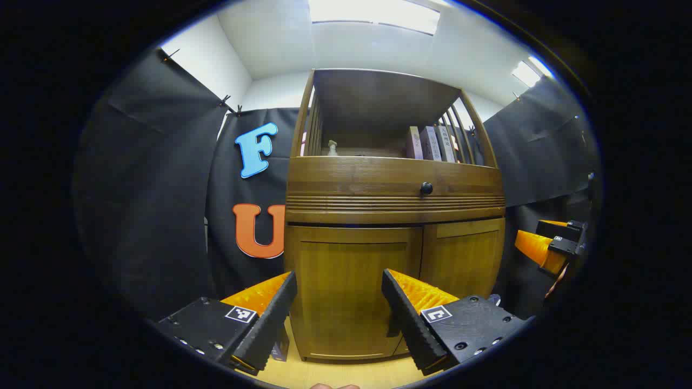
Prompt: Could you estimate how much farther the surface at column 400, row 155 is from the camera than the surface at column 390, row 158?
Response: Depth difference is 17 inches.

